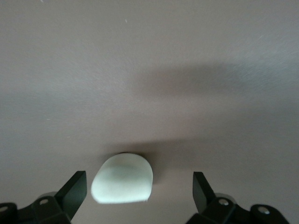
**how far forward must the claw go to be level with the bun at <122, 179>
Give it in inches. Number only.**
0.3

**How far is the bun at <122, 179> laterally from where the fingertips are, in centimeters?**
left: 1.7

